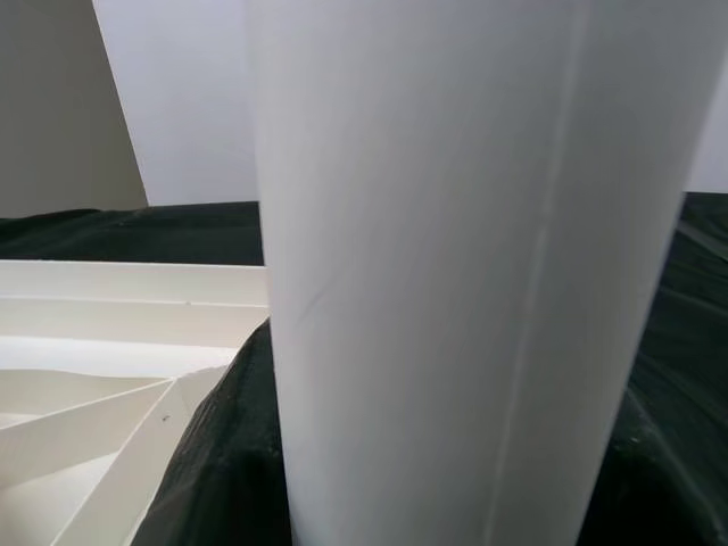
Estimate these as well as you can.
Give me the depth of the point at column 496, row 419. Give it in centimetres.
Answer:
5.4cm
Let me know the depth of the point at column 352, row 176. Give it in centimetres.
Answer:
4.6cm
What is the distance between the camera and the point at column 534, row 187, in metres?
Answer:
0.044m
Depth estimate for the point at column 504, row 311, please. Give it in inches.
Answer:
1.9in
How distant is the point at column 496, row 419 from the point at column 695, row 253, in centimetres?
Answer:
42.0cm
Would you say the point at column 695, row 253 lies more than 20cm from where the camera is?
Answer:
Yes
